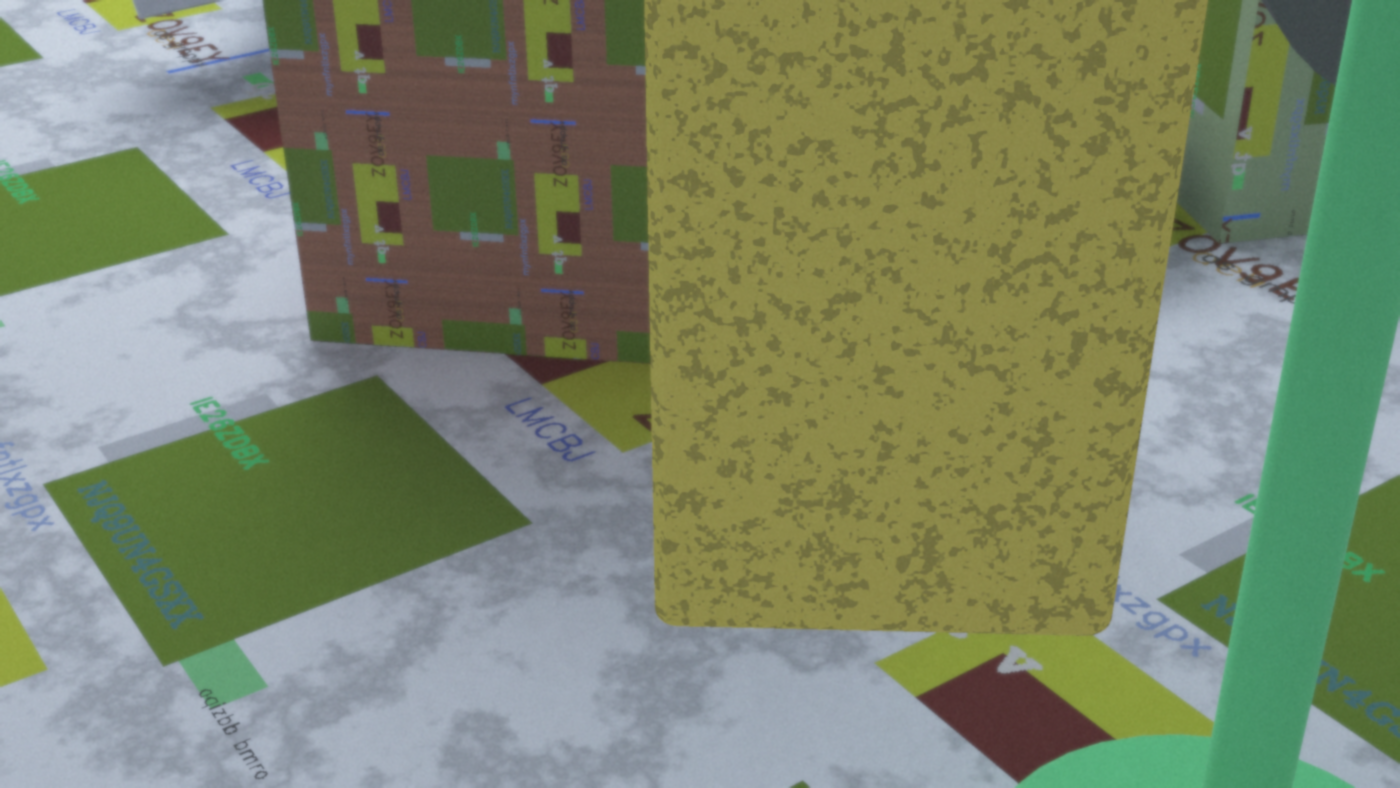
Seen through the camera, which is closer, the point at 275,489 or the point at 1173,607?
the point at 1173,607

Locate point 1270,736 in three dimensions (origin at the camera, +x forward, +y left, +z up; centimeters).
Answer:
(43.7, -14.1, -8.5)

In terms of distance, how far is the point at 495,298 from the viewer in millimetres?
749

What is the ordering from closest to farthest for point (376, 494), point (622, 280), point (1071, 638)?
point (1071, 638)
point (376, 494)
point (622, 280)

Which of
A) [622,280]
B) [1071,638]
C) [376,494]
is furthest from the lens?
[622,280]

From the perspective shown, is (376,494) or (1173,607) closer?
(1173,607)

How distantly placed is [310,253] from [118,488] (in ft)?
0.438

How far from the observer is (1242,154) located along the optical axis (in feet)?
2.705

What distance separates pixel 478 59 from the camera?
2.274ft

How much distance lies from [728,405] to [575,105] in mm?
465

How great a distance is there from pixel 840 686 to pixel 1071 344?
0.350 meters

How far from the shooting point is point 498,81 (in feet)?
2.286

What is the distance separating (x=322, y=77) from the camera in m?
0.707

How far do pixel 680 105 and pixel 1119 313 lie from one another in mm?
67

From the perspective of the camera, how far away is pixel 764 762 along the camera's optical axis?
54.7 cm

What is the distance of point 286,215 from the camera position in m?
0.884

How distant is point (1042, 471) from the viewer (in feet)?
0.833

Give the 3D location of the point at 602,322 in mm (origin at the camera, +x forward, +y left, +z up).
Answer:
(748, 41, 30)

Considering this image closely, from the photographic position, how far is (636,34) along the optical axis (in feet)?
2.226

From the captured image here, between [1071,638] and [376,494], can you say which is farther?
[376,494]

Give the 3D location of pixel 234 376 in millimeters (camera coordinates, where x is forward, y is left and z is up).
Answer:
(749, 198, 7)

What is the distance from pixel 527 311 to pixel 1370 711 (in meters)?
0.369

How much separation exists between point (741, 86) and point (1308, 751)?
1.321 feet
